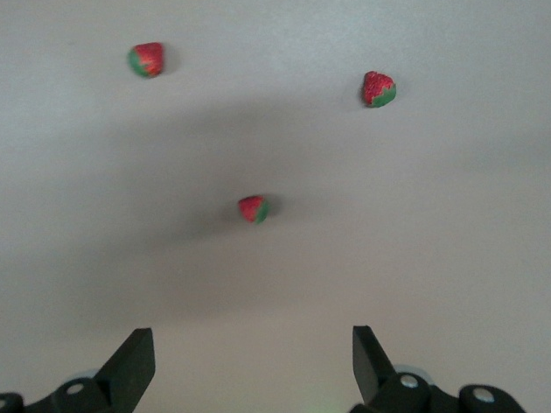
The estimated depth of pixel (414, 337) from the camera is 475 mm.
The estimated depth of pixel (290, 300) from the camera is 457 mm.
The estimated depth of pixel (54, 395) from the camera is 101 mm.
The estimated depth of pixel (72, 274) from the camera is 449 mm.
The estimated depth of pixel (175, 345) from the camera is 489 mm.
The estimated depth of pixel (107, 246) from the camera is 433 mm.
